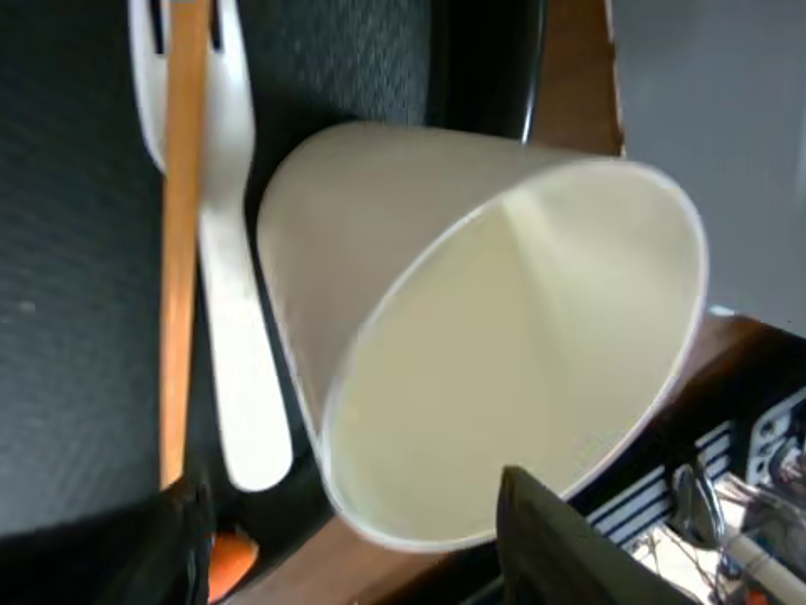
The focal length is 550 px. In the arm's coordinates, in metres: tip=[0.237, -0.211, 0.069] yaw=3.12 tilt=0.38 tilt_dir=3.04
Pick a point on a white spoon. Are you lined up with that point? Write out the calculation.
White spoon: pixel (232, 252)
Going straight down, the gripper lands at: (353, 497)
Error right in the image ~ -0.006 m
Error up in the image ~ 0.019 m
Image right, in the arm's axes = (cos(yaw), sin(yaw)) = (cos(3.12), sin(3.12)) = (-1.000, 0.022)
Image up, in the arm's axes = (-sin(yaw), cos(yaw)) = (-0.022, -1.000)
Move = error right * image right + error up * image up = -0.006 * (-1.000, 0.022) + 0.019 * (-0.022, -1.000) = (0.006, -0.019) m
Target = tip + move = (0.237, -0.211) + (0.006, -0.019) = (0.243, -0.230) m
Length of the move = sqrt(0.006**2 + (-0.019)**2) = 0.01992 m
Lined up (within 0.02 m)? 0.01992 < 0.02, so yes
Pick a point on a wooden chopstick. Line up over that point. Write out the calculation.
Wooden chopstick: pixel (178, 252)
Going straight down, the gripper lands at: (353, 497)
Error right in the image ~ -0.019 m
Error up in the image ~ 0.022 m
Image right, in the arm's axes = (cos(yaw), sin(yaw)) = (cos(3.12), sin(3.12)) = (-1.000, 0.022)
Image up, in the arm's axes = (-sin(yaw), cos(yaw)) = (-0.022, -1.000)
Move = error right * image right + error up * image up = -0.019 * (-1.000, 0.022) + 0.022 * (-0.022, -1.000) = (0.019, -0.022) m
Target = tip + move = (0.237, -0.211) + (0.019, -0.022) = (0.256, -0.233) m
Length of the move = sqrt(0.019**2 + (-0.022)**2) = 0.029 m
Lined up to begin with (within 0.02 m)? 0.029 >= 0.02, so no
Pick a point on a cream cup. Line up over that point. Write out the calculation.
Cream cup: pixel (494, 336)
Going straight down, the gripper lands at: (353, 497)
Error right in the image ~ 0.048 m
Error up in the image ~ 0.005 m
Image right, in the arm's axes = (cos(yaw), sin(yaw)) = (cos(3.12), sin(3.12)) = (-1.000, 0.022)
Image up, in the arm's axes = (-sin(yaw), cos(yaw)) = (-0.022, -1.000)
Move = error right * image right + error up * image up = 0.048 * (-1.000, 0.022) + 0.005 * (-0.022, -1.000) = (-0.048, -0.004) m
Target = tip + move = (0.237, -0.211) + (-0.048, -0.004) = (0.189, -0.215) m
Length of the move = sqrt((-0.048)**2 + (-0.004)**2) = 0.048 m
Lined up to begin with (within 0.02 m)? 0.048 >= 0.02, so no
